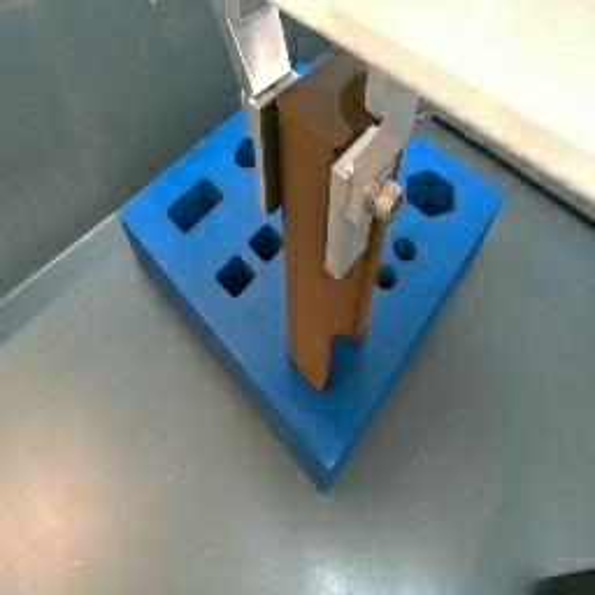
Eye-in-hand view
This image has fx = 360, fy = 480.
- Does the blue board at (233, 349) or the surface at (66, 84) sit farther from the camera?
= surface at (66, 84)
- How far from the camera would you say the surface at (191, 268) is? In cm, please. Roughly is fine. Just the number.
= 27
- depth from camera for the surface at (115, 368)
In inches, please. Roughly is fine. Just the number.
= 11
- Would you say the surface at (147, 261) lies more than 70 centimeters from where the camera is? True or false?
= false
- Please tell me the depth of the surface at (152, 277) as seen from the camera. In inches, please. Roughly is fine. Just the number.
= 13
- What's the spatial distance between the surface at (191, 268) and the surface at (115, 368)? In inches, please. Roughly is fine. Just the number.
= 4
